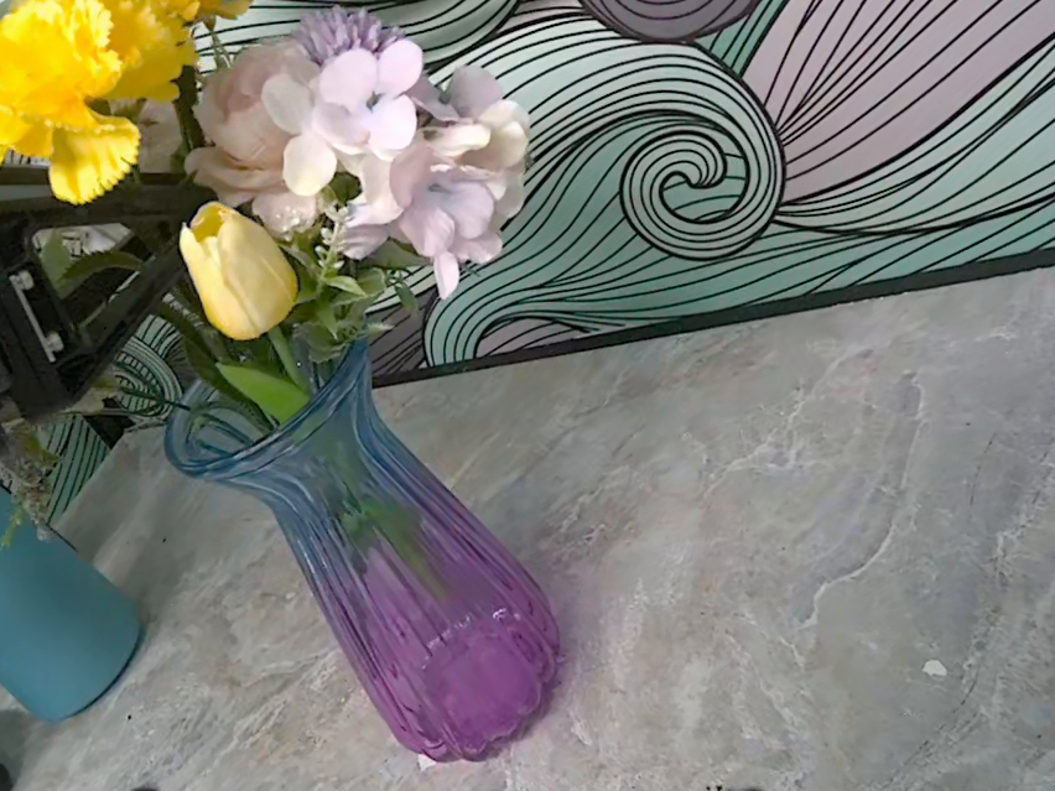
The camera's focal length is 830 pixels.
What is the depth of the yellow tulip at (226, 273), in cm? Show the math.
True span ~ 3.0 cm
Edges: (196, 289), (280, 247)
Span in the image = sqrt((280 - 196)**2 + (289 - 247)**2) = 94 px
Distance = focal length * true span / span in the image = 830 * 3.0 / 94 = 26.5 cm
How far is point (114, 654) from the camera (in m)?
0.634
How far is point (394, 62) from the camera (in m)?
0.282
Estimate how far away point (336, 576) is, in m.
0.385
